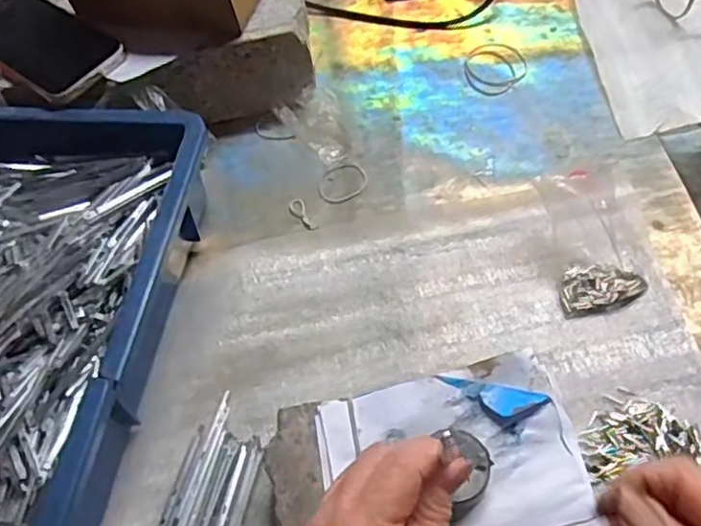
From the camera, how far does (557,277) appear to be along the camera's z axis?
45.3 cm

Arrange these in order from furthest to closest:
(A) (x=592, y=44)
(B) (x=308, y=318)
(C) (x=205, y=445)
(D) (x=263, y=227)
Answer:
1. (A) (x=592, y=44)
2. (D) (x=263, y=227)
3. (B) (x=308, y=318)
4. (C) (x=205, y=445)

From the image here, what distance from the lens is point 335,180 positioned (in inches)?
20.49

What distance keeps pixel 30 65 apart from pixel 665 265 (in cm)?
48.2

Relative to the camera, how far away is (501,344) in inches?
17.00

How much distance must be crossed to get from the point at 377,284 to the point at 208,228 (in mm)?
149

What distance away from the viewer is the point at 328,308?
45.1 centimetres

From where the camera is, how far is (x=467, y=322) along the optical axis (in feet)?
1.45

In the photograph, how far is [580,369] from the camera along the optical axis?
41.8 cm

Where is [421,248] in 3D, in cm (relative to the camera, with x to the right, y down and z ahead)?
(5.1, -1.0, 46.9)

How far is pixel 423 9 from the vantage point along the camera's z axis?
0.62 meters

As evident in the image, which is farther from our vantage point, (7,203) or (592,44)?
(592,44)

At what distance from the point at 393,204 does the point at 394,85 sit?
13.1 cm

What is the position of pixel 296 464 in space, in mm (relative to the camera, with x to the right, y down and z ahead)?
(-30, 112, 364)

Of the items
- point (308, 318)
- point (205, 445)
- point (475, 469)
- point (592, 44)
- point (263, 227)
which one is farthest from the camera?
point (592, 44)

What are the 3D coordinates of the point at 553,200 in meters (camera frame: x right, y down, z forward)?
(0.137, -0.042, 0.442)

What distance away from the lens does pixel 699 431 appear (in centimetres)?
39.0

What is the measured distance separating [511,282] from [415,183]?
11.3cm

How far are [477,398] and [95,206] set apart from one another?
0.972ft

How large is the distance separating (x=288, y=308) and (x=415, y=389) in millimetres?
116

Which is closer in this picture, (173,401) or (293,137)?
(173,401)

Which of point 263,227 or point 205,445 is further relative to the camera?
point 263,227

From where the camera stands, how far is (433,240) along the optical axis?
1.549 feet
